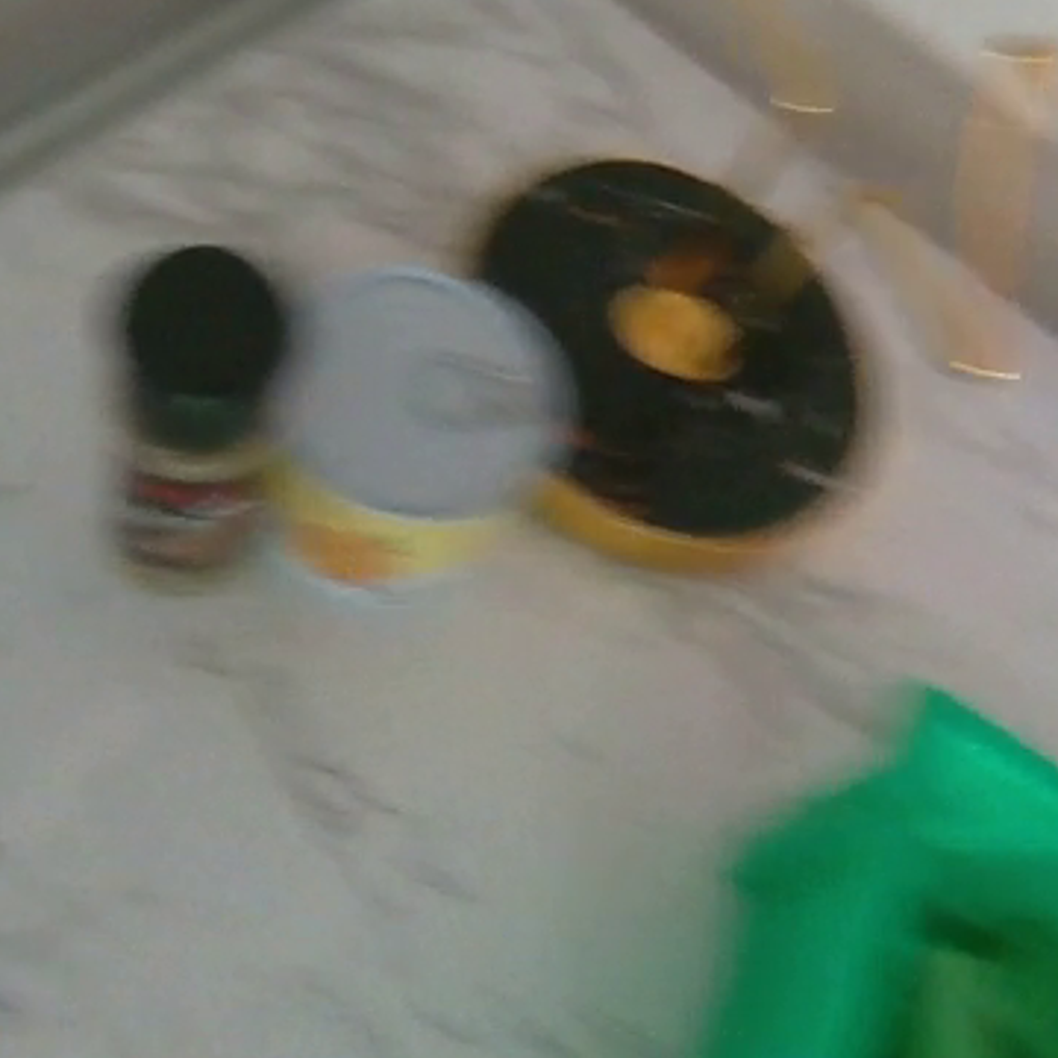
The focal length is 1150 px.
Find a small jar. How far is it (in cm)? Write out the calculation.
Position in the image: (204, 321)
Opposite edges: (124, 415), (259, 419)
Apparent size = sqrt((259 - 124)**2 + (419 - 415)**2) = 135 px
Actual size ~ 2.8 cm
Depth = focal length * actual size / apparent size = 1150 * 2.8 / 135 = 23.9 cm
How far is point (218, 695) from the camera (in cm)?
30.0
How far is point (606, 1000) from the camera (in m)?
0.289
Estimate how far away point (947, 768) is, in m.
0.269
